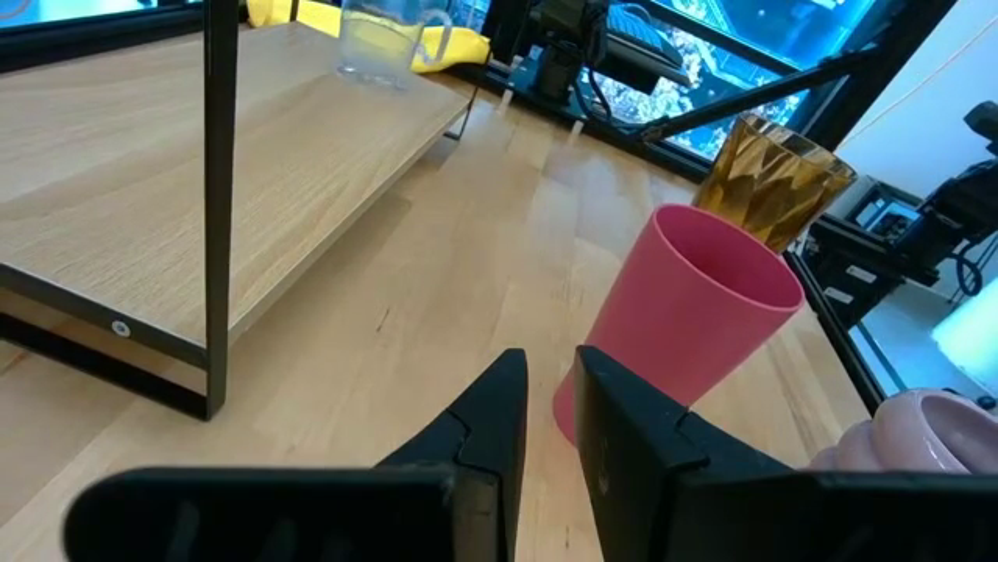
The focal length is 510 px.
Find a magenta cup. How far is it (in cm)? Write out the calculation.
Pixel: (705, 295)
Endpoints: (625, 262), (757, 346)
Apparent size = √((757 − 625)² + (346 − 262)²) = 156 px
Actual size ≈ 6.7 cm
Distance from the camera = focal length × actual size / apparent size = 510 × 6.7 / 156 = 21.9 cm
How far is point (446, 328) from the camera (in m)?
0.326
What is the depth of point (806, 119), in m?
0.693
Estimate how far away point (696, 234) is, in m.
0.262
